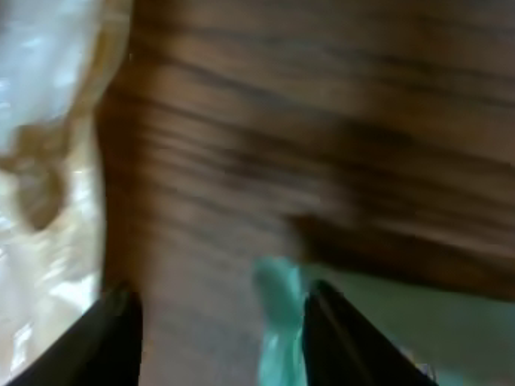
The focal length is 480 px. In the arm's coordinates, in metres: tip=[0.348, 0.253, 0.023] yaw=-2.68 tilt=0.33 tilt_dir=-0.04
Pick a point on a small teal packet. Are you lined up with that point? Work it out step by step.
Small teal packet: at (500, 349)
Going straight down, the gripper lands at: (253, 240)
Error right in the image: about 0.056 m
Error up in the image: about -0.015 m
Image right, in the arm's axes = (cos(yaw), sin(yaw)) = (cos(-2.68), sin(-2.68)) = (-0.895, -0.445)
Image up, in the arm's axes = (-sin(yaw), cos(yaw)) = (0.445, -0.895)
Move = error right * image right + error up * image up = 0.056 * (-0.895, -0.445) + (-0.015) * (0.445, -0.895) = (-0.057, -0.011) m
Target = tip + move = (0.348, 0.253) + (-0.057, -0.011) = (0.291, 0.242) m
Distance to move = sqrt((-0.057)^2 + (-0.011)^2) = 0.058 m
Lined up (within 0.02 m)? 0.058 >= 0.02, so no
